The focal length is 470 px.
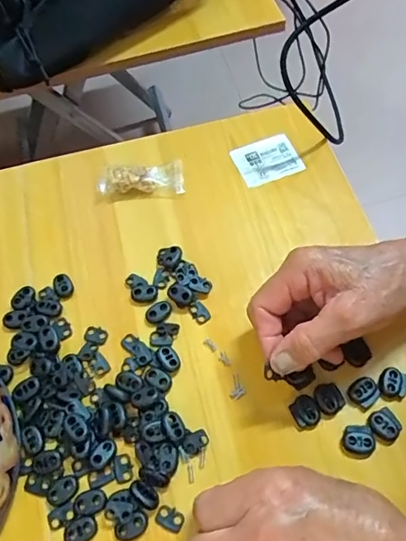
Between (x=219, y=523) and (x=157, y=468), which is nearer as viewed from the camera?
(x=219, y=523)

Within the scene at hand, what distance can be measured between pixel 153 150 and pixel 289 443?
0.955 feet

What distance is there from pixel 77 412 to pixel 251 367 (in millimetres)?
130

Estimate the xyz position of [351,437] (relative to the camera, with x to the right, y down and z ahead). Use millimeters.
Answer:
(103, 115, 323)

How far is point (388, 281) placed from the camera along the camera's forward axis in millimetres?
286

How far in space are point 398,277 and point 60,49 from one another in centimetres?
43.5

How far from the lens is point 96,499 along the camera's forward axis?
12.47 inches

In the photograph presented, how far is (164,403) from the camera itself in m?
0.343

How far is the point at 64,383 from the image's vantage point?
352 millimetres

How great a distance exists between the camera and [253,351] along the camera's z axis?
364mm

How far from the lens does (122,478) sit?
32.4 centimetres

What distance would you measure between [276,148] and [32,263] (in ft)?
0.834

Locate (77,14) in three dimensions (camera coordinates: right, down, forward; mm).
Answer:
(-134, -275, 501)

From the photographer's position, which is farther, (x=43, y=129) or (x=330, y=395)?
(x=43, y=129)

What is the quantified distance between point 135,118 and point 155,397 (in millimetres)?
919

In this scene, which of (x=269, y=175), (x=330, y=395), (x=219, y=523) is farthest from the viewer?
(x=269, y=175)

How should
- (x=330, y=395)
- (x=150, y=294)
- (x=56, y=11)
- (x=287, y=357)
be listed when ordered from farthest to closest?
(x=56, y=11) > (x=150, y=294) > (x=330, y=395) > (x=287, y=357)

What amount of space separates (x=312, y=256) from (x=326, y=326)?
4.5 centimetres

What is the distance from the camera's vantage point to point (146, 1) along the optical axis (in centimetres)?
52.5

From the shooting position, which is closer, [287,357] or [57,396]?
[287,357]

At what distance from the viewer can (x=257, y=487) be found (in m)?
0.258

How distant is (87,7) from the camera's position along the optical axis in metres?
0.500

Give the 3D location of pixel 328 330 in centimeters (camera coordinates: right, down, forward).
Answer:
(7.7, 3.7, 28.8)
